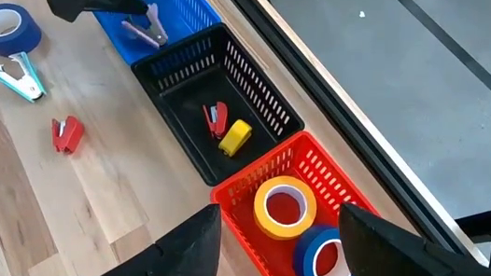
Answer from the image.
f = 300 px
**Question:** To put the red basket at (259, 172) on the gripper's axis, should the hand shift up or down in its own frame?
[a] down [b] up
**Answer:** [a]

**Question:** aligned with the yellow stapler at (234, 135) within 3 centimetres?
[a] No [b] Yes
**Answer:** [a]

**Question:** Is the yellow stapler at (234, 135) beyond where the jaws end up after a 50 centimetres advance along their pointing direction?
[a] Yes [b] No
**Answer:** [b]

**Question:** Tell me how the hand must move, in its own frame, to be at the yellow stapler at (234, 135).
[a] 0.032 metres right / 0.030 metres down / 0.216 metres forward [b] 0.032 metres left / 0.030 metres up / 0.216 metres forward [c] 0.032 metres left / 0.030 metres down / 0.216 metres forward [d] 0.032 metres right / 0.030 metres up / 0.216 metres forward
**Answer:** [c]

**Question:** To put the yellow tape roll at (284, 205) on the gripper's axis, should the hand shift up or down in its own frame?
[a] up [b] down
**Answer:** [b]

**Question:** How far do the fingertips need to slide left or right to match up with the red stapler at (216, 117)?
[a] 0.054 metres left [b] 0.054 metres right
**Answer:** [a]

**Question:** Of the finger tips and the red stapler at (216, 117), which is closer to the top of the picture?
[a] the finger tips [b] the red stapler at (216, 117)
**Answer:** [b]

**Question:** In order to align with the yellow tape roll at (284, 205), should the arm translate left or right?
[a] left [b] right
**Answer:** [b]

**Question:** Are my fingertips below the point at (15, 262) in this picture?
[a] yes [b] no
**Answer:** [b]

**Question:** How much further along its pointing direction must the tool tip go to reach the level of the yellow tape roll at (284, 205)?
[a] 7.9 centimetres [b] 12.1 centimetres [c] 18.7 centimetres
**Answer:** [c]

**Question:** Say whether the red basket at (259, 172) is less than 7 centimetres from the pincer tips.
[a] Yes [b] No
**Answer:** [b]

